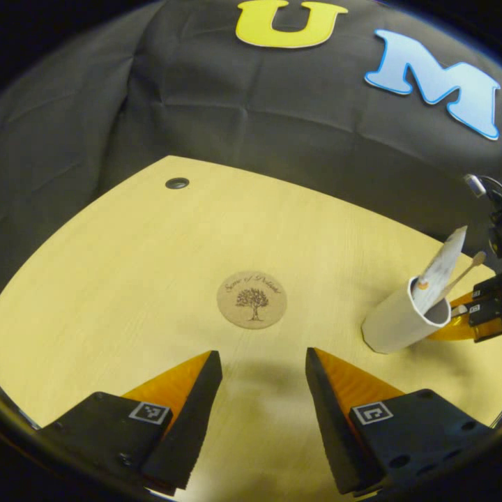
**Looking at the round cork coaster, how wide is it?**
About 9.9 cm, judging by the image.

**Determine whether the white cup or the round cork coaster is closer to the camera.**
The white cup, it seems.

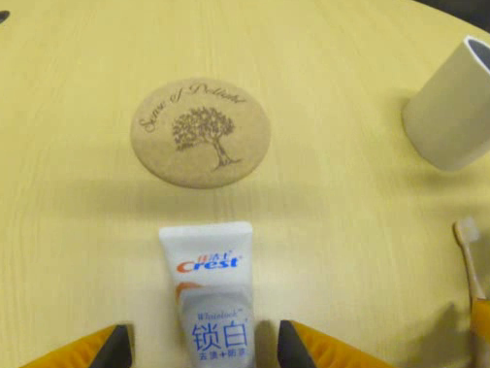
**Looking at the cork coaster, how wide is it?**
About 9.9 cm, judging by the image.

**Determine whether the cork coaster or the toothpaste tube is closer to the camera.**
The toothpaste tube, it seems.

